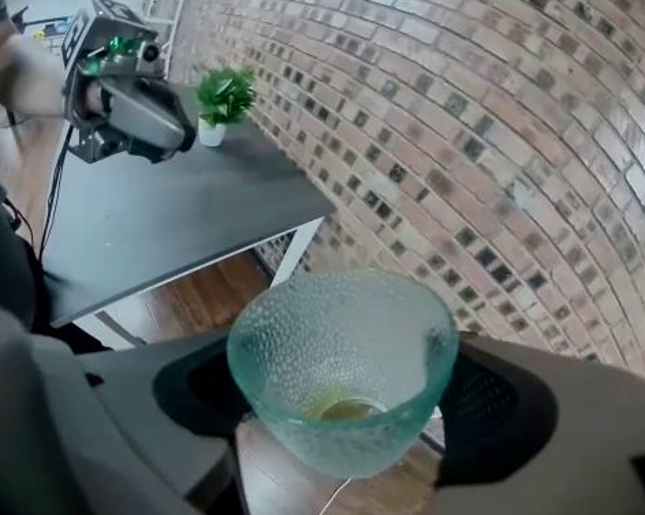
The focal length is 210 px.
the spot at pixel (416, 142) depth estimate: 18.0 inches
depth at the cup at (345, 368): 4.5 inches
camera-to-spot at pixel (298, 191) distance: 27.5 inches
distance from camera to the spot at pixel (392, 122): 18.6 inches
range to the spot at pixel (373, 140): 21.0 inches
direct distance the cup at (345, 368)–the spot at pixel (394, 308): 1.9 inches
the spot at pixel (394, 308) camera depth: 3.9 inches
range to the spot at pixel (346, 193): 26.7 inches
